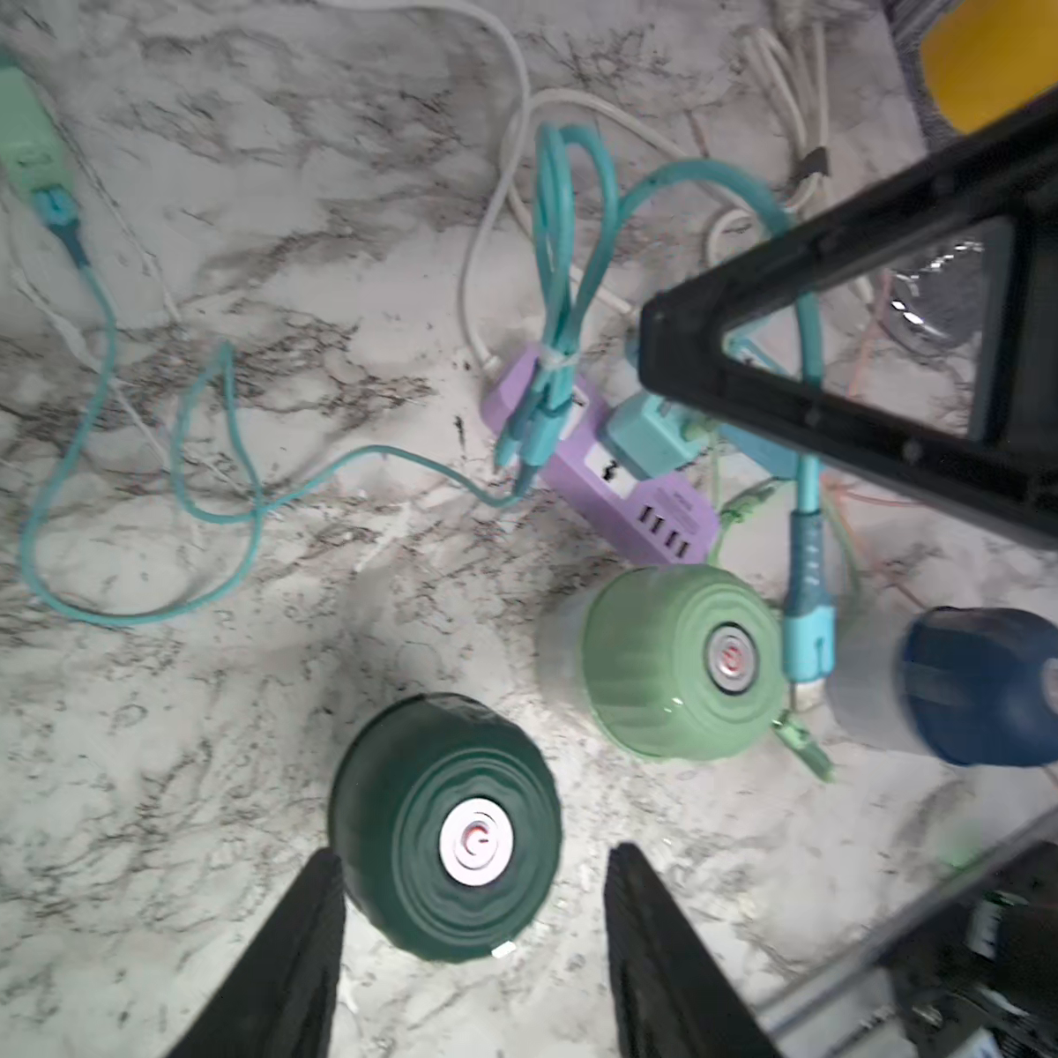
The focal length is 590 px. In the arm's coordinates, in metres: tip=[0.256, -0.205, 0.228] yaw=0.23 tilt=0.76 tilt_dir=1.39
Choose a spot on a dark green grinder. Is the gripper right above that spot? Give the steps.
Dark green grinder: at (446, 838)
Going straight down, the gripper lands at: (308, 739)
Offset right in the image ≈ 0.033 m
Offset up in the image ≈ -0.021 m
Image right, in the arm's axes = (cos(yaw), sin(yaw)) = (cos(0.23), sin(0.23)) = (0.974, 0.228)
Image up, in the arm's axes = (-sin(yaw), cos(yaw)) = (-0.228, 0.974)
Move = offset right × image right + offset up × image up = 0.033 × (0.974, 0.228) + (-0.021) × (-0.228, 0.974) = (0.037, -0.013) m
Goal = tip + move = (0.256, -0.205) + (0.037, -0.013) = (0.293, -0.218) m
Length of the move = √(0.037² + (-0.013)²) = 0.039 m
Lined up (within 0.02 m)? 0.039 ≥ 0.02, so no
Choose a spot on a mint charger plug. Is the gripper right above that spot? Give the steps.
Mint charger plug: at (15, 130)
Going straight down, the gripper lands at: (308, 739)
Offset right in the image ≈ -0.146 m
Offset up in the image ≈ 0.254 m
Image right, in the arm's axes = (cos(yaw), sin(yaw)) = (cos(0.23), sin(0.23)) = (0.974, 0.228)
Image up, in the arm's axes = (-sin(yaw), cos(yaw)) = (-0.228, 0.974)
Move = offset right × image right + offset up × image up = -0.146 × (0.974, 0.228) + 0.254 × (-0.228, 0.974) = (-0.200, 0.214) m
Goal = tip + move = (0.256, -0.205) + (-0.200, 0.214) = (0.056, 0.009) m
Length of the move = √((-0.200)² + 0.214²) = 0.293 m
Lined up (within 0.02 m)? 0.293 ≥ 0.02, so no
